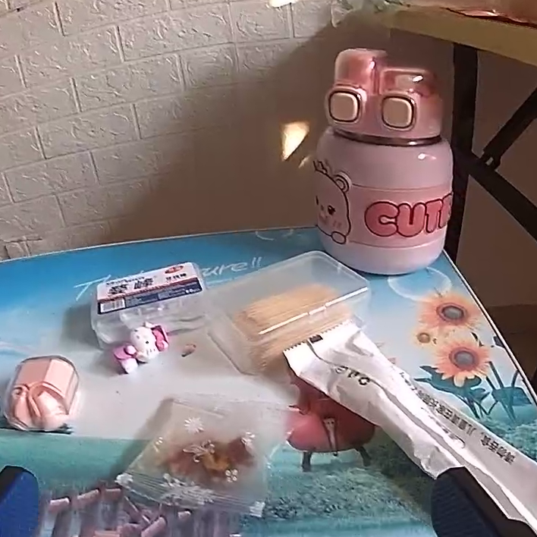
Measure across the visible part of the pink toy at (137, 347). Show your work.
Physical span ≈ 3.7 cm
Opposite edges: (116, 362), (164, 329)
Span in pixels = √((164 - 116)² + (362 - 329)²) = 58 px
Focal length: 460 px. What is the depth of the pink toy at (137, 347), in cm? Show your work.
Distance from the camera = focal length · physical span / span in pixels = 460 · 3.7 / 58 = 29.3 cm
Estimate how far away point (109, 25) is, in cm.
64.8
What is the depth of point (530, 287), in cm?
96.2
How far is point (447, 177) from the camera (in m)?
0.293
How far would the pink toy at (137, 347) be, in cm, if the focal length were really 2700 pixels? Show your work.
Distance from the camera = focal length · physical span / span in pixels = 2700 · 3.7 / 58 = 172.2 cm
